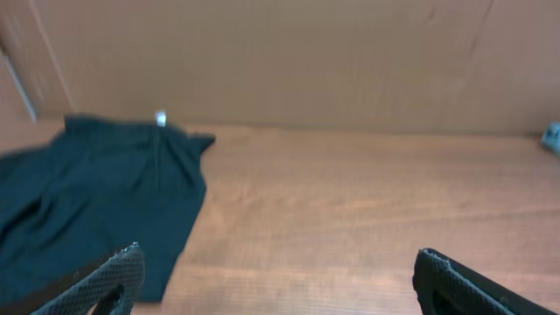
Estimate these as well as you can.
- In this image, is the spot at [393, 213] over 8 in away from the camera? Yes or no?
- yes
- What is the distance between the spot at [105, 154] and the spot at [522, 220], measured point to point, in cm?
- approximately 60.7 cm
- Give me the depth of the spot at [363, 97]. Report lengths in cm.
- approximately 58.3 cm
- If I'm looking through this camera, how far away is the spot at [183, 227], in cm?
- approximately 33.9 cm
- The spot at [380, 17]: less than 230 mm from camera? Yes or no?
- no
